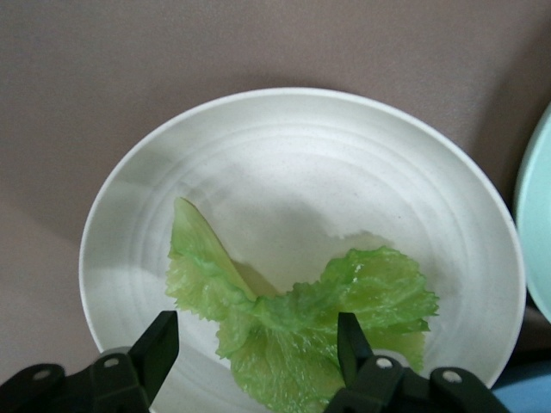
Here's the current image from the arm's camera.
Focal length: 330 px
Is the spot at (287, 101) or the lettuce at (318, 335) the nearer one?

the spot at (287, 101)

Estimate depth: the spot at (319, 394).

17.6cm

depth of the beige plate at (284, 172)

16.8cm

Can you tell how far the spot at (305, 141) is from the camera?

15.8cm

the spot at (304, 386) further than 42cm from cam
Write 1 for yes and 0 for no.

0

In terms of depth, which comes first from the camera: the spot at (66, 303) or the spot at (256, 237)?

the spot at (256, 237)

Tell me the distance between the camera and the spot at (134, 249).

18.1cm

